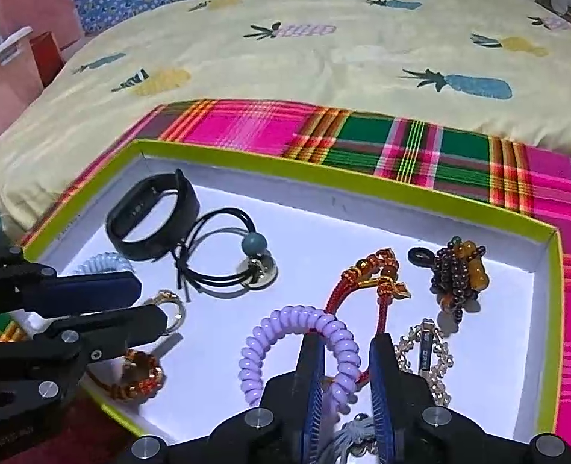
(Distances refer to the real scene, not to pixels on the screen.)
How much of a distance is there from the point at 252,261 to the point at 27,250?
5.92 inches

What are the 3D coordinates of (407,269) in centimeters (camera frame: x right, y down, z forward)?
(6.1, 1.9, 18.0)

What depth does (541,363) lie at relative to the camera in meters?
0.12

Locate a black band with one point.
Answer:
(150, 214)

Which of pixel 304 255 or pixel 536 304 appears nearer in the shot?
pixel 536 304

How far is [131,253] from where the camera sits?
20.9 cm

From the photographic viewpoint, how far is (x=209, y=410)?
14.6cm

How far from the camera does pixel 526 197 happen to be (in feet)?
0.66

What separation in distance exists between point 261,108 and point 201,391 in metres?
0.24

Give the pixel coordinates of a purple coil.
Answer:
(296, 347)

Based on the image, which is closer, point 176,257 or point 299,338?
point 299,338

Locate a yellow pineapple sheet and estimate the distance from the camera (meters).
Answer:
[346, 46], 0.629 meters

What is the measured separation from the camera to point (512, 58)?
21.94 inches

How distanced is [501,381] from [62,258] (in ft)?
0.88

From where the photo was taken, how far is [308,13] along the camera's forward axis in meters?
0.84

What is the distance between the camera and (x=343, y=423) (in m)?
0.13

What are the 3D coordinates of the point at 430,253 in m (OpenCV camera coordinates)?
(0.073, 0.011, 0.179)

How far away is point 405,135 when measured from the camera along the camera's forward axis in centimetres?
26.0

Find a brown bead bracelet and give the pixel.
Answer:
(455, 273)

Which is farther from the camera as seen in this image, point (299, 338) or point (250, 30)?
point (250, 30)

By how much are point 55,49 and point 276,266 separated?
1400 mm
